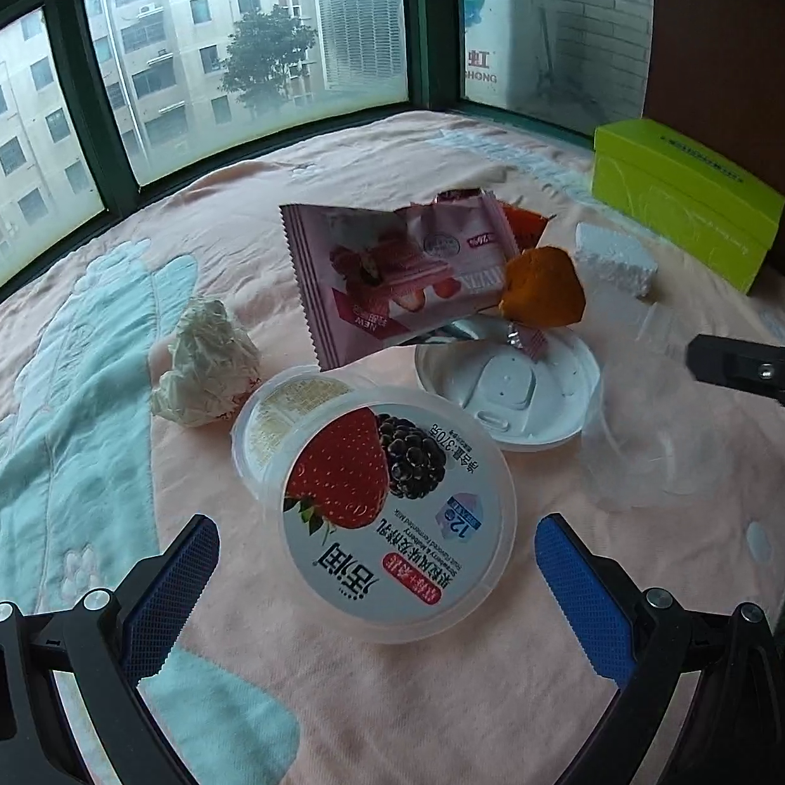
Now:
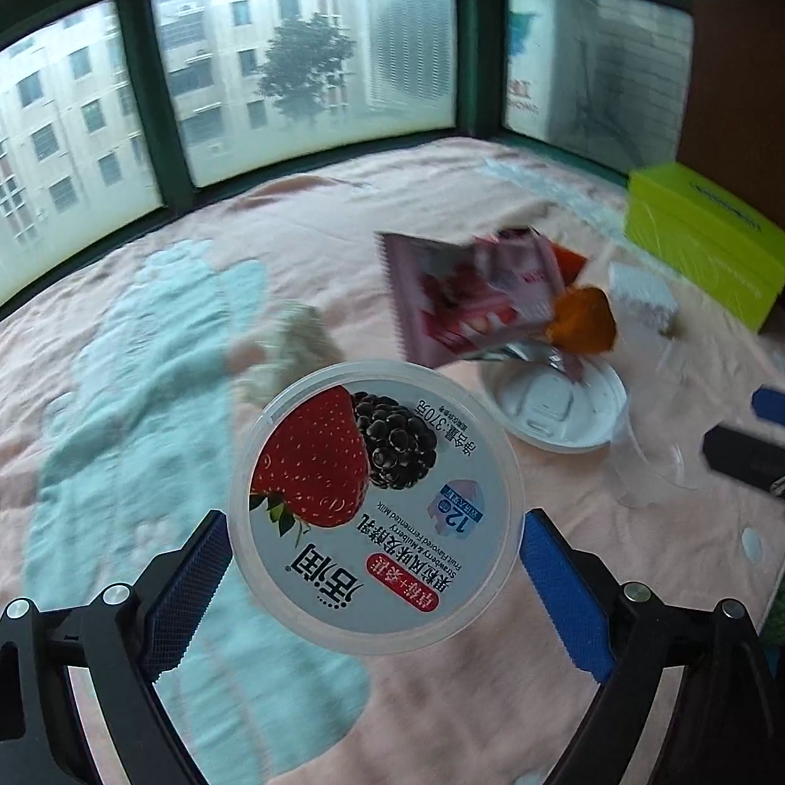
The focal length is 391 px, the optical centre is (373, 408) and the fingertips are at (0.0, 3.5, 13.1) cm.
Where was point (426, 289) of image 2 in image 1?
[336, 264]
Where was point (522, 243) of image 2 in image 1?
[465, 203]
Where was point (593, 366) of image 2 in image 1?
[560, 341]
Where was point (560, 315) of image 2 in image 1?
[512, 281]
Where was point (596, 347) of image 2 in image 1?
[562, 318]
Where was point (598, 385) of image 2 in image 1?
[567, 362]
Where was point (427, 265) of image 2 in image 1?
[339, 236]
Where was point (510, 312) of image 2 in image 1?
[451, 284]
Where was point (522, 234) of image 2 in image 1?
[468, 195]
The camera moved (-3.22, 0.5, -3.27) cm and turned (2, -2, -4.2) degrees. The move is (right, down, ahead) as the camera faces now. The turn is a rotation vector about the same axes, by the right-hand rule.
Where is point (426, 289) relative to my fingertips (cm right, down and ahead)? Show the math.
Match in image 1: (336, 264)
Lens distortion: small
Without the rotation = (336, 264) rotated by (-2, 2, 4.2) degrees = (360, 278)
Parallax in x = 360 - 426 = -66 px
Pixels from centre = 360 - 373 = -13 px
Depth = (focal length * move right - pixels from centre * move ahead) / parallax = (391 * (-3.22) - (-13) * (-3.27)) / (-66) = (-1259.02 - 42.51) / (-66) = -1301.53 / (-66) = 19.7 cm
Right of the camera ~ 2.8 cm
Down from the camera ~ -6.2 cm
From the fingertips = (right, down, depth) - fingertips = (2.8, -6.2, 19.7) - (0.0, 3.5, 13.1) = (2.8, -9.7, 6.6) cm
Between the fingers? no
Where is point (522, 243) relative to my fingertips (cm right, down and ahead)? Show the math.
Match in image 1: (465, 203)
Lens distortion: too large to triangulate
Depth by eye ~ 23.0 cm
Right of the camera ~ 9.9 cm
Down from the camera ~ -11.0 cm
From the fingertips = (right, down, depth) - fingertips = (9.9, -11.0, 23.0) - (0.0, 3.5, 13.1) = (9.9, -14.5, 9.9) cm
Between the fingers? no
